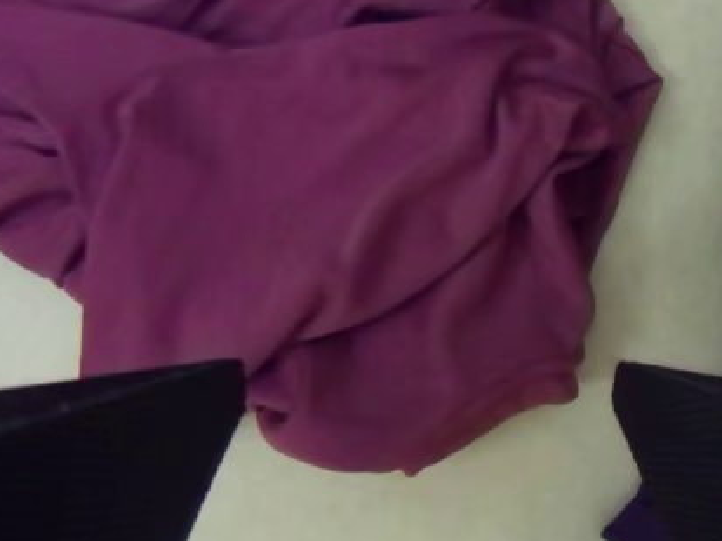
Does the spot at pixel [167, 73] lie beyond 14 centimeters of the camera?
yep
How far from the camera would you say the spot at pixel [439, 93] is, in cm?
Depth: 18.7 centimeters.
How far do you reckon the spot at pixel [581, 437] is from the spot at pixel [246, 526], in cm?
I get 13.7 centimeters.
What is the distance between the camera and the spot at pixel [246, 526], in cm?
The camera is 22.6 centimeters from the spot at pixel [246, 526].
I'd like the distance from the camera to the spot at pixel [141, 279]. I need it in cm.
Approximately 19.4 centimeters.
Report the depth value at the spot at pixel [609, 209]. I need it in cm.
I'd estimate 20.2 centimeters.
